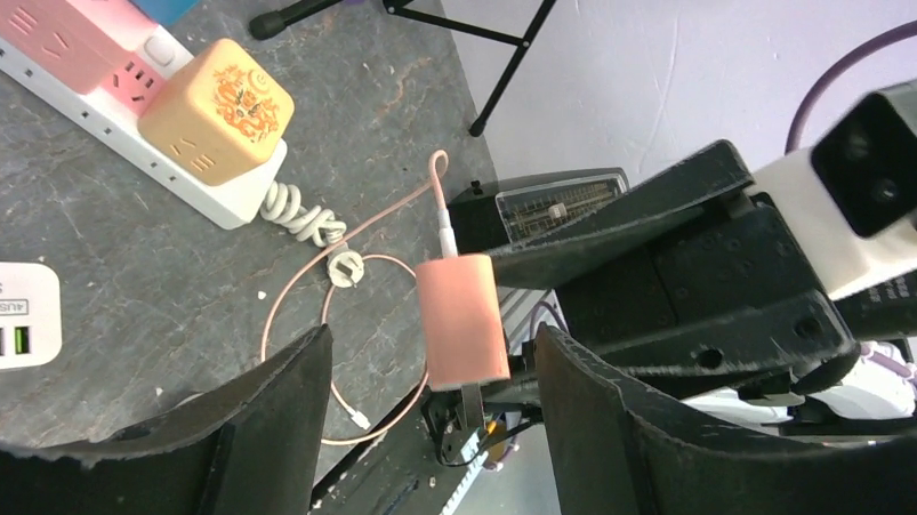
The long white power strip at column 228, row 202 is the destination. Which way should the small white power strip at column 3, row 294 be pushed: left or right?
a. right
b. left
a
The long white power strip at column 228, row 202 is fixed in place; which horizontal direction should the pink block-shaped plastic charger plug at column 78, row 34 be shifted to reach it?
a. left
b. right
b
Which vertical direction in the frame gets the long white power strip at column 228, row 202 over to the pink block-shaped plastic charger plug?
a. down
b. up
b
To reach the long white power strip at column 228, row 202, which is stationary, would the small white power strip at column 3, row 294 move closer to the camera or farther from the camera?
a. farther
b. closer
a
Using the pink block-shaped plastic charger plug as the anchor, which vertical direction in the image is the small white power strip at column 3, row 294? Choose up or down.
a. up
b. down
b
